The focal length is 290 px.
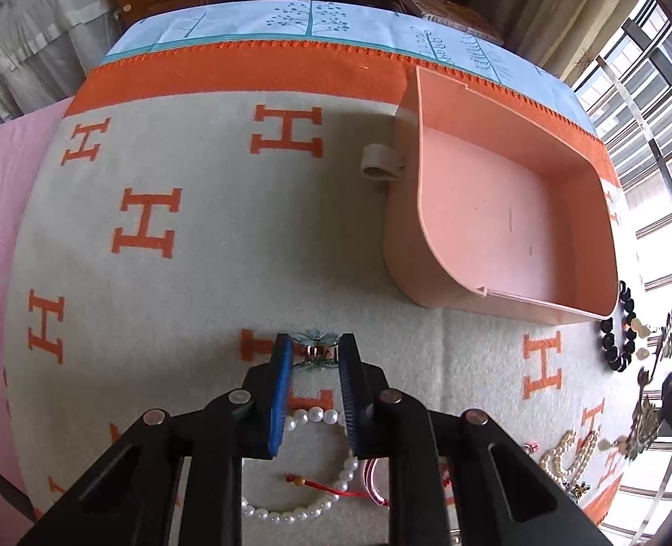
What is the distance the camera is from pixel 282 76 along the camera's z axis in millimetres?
181

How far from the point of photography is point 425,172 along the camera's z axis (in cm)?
17.2

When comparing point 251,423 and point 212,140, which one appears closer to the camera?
point 251,423

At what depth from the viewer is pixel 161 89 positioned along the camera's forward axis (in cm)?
16.7

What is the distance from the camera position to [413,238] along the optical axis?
0.386 ft

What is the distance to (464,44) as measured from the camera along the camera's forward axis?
9.38 inches

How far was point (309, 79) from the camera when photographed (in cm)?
18.3

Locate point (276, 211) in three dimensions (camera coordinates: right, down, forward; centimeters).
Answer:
(-3.3, -3.5, 15.6)

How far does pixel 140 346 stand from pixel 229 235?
8.2 cm

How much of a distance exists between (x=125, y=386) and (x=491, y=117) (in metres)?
0.29

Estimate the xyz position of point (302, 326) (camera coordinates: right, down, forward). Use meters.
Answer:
(-0.017, 0.027, 0.144)

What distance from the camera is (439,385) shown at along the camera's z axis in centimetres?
14.6

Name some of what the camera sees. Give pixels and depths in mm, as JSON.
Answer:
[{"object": "small blue butterfly clip", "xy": [317, 346], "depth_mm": 140}, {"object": "blanket", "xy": [194, 288], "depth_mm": 140}]

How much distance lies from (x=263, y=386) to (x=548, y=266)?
8.12 inches

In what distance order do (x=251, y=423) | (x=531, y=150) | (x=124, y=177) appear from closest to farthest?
1. (x=251, y=423)
2. (x=124, y=177)
3. (x=531, y=150)

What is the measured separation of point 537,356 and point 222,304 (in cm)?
20.6

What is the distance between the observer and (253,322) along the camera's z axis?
141 mm

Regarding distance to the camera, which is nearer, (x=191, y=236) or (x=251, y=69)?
(x=191, y=236)
